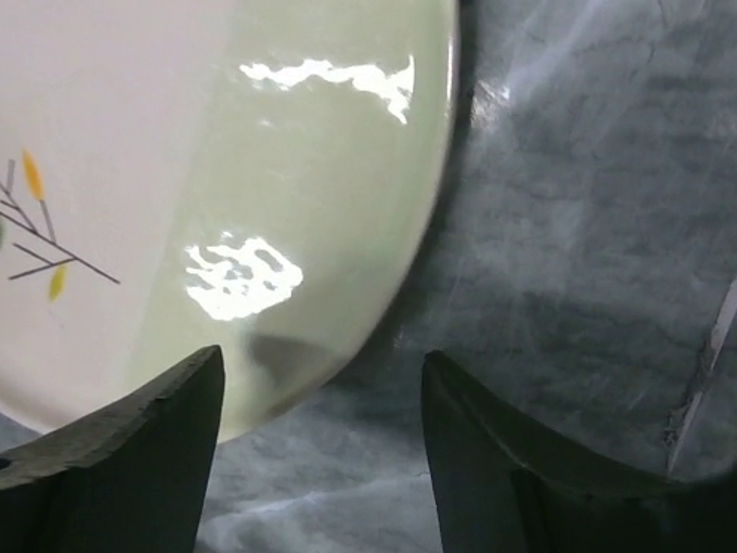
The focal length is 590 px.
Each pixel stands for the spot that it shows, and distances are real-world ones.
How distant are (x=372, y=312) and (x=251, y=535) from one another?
0.291 feet

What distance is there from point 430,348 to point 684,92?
80 millimetres

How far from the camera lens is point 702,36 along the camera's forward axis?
0.395 feet

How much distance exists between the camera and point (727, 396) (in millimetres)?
133

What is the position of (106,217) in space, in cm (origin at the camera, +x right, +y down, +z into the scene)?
(-7.7, -1.7, 16.8)

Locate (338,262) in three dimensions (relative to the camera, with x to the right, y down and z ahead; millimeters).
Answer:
(-8, -4, 150)

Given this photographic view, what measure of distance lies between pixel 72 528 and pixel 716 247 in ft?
0.43

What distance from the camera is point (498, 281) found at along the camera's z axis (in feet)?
0.47

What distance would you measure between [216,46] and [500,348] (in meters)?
0.10

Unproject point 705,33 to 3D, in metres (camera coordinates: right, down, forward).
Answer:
(0.067, -0.048, 0.120)

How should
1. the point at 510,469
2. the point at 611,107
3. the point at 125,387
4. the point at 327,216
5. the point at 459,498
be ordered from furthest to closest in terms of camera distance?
1. the point at 125,387
2. the point at 327,216
3. the point at 611,107
4. the point at 459,498
5. the point at 510,469

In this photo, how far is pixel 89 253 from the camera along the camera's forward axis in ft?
0.57

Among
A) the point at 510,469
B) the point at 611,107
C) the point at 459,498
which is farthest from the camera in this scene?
the point at 611,107

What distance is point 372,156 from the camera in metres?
0.14

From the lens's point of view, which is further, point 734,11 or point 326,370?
point 326,370

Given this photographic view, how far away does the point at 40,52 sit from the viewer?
16.1cm

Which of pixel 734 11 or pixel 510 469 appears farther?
pixel 734 11

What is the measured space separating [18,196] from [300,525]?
0.13 metres

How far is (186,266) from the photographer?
0.16 m

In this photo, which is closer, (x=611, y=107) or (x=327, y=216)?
(x=611, y=107)

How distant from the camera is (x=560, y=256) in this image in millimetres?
137

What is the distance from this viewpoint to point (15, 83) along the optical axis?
0.542 feet

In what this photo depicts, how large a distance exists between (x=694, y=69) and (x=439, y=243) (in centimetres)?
6.4
